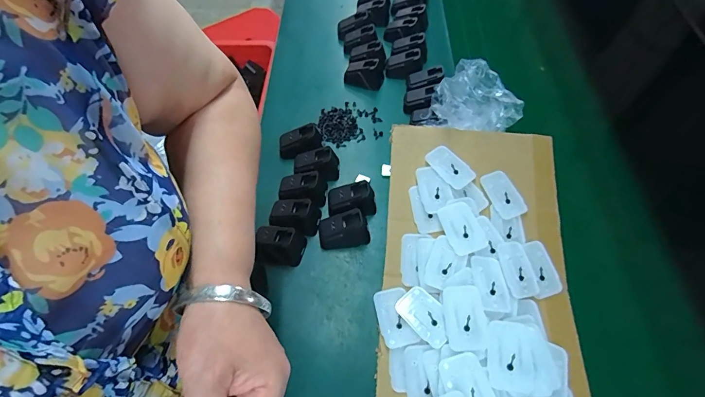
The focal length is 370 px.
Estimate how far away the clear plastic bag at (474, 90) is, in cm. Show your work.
Edge pixels: (430, 103), (524, 103)
Physical span ~ 13.7 cm
Apparent span = 524 - 430 = 94 px
Distance from the camera = focal length * physical span / apparent span = 370 * 13.7 / 94 = 53.9 cm
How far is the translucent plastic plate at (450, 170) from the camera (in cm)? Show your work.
Edge pixels: (433, 149), (467, 184)
Physical span ~ 7.0 cm
Apparent span = sqrt((467 - 433)**2 + (184 - 149)**2) = 49 px
Distance from the camera = focal length * physical span / apparent span = 370 * 7.0 / 49 = 52.9 cm
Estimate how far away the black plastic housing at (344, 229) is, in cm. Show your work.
Edge pixels: (319, 236), (367, 225)
Physical span ~ 6.7 cm
Apparent span = sqrt((367 - 319)**2 + (236 - 225)**2) = 49 px
Distance from the camera = focal length * physical span / apparent span = 370 * 6.7 / 49 = 50.6 cm
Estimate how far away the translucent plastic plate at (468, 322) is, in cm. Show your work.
Edge pixels: (462, 285), (470, 351)
Physical span ~ 7.5 cm
Apparent span = sqrt((470 - 462)**2 + (351 - 285)**2) = 66 px
Distance from the camera = focal length * physical span / apparent span = 370 * 7.5 / 66 = 42.0 cm
